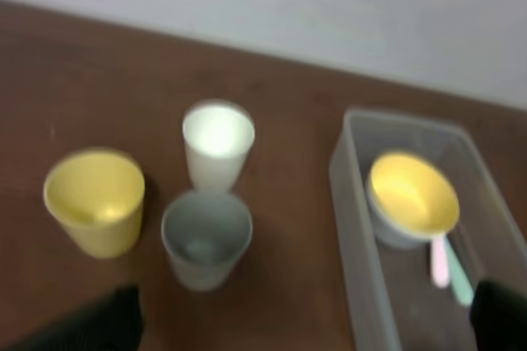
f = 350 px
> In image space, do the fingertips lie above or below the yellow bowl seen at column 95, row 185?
below
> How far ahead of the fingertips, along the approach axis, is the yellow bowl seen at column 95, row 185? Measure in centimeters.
22.1 centimeters
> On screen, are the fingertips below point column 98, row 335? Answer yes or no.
no
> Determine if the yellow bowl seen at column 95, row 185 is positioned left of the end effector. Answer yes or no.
yes
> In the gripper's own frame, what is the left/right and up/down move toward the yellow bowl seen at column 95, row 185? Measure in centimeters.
19.6 centimeters left, then 8.1 centimeters down
